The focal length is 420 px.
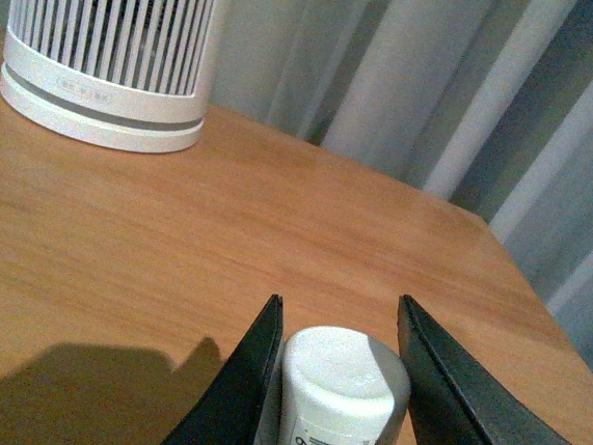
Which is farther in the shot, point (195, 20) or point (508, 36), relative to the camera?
point (508, 36)

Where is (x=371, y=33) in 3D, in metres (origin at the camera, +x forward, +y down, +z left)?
(0.414, -0.191, -0.076)

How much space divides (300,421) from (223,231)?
6.50 inches

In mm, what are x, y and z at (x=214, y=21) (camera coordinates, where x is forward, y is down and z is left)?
(258, -126, 51)

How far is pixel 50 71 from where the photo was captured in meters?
0.234

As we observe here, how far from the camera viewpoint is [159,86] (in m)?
0.255

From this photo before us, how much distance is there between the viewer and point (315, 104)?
481 millimetres

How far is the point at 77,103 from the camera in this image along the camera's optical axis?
243 millimetres

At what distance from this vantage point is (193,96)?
278 millimetres

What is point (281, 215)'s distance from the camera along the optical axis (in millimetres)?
280

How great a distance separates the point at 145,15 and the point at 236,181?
115 millimetres

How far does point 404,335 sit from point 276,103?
421 mm

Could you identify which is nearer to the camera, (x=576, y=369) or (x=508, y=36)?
(x=576, y=369)

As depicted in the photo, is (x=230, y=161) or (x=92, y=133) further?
(x=230, y=161)

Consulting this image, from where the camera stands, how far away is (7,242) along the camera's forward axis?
16.6 cm

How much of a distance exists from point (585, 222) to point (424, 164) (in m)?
0.221

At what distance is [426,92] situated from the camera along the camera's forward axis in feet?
1.481

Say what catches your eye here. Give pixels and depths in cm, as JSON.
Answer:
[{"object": "medicine bottle", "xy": [341, 384], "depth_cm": 7.9}]
